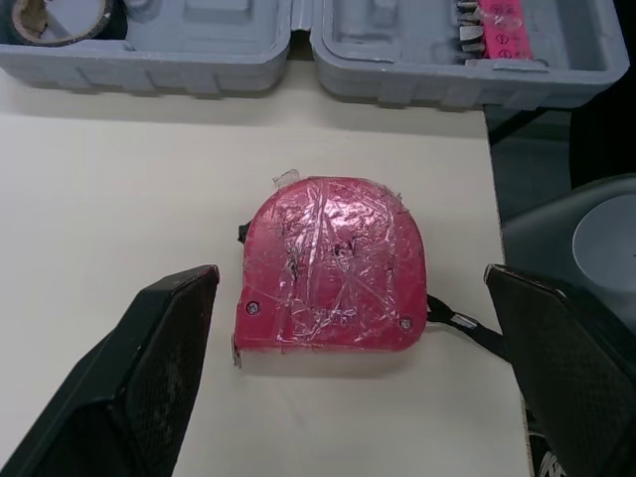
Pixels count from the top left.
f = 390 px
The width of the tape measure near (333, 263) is 5.6 centimetres.
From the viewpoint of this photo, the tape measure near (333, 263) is 12.1 centimetres away.
